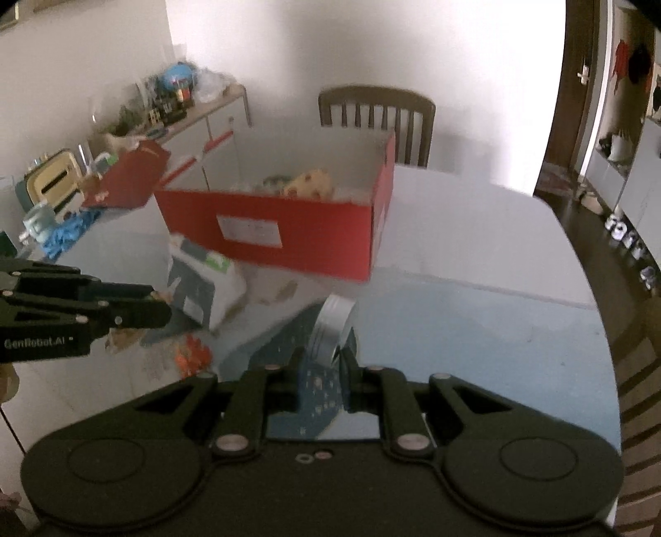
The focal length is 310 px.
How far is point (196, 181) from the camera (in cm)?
41.6
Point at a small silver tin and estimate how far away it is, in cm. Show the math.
Pixel: (333, 329)
Endpoints: (318, 363), (343, 297)
Size in pixels = √((343 − 318)² + (363 − 297)²) = 71 px
True size ≈ 3.2 cm
Distance from the camera = focal length × true size / size in pixels = 310 × 3.2 / 71 = 14.0 cm
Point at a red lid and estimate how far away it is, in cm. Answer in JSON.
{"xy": [128, 174], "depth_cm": 55.4}
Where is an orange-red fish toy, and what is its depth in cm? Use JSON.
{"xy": [192, 355], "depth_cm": 27.9}
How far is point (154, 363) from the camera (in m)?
0.29
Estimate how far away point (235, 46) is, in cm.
97.2
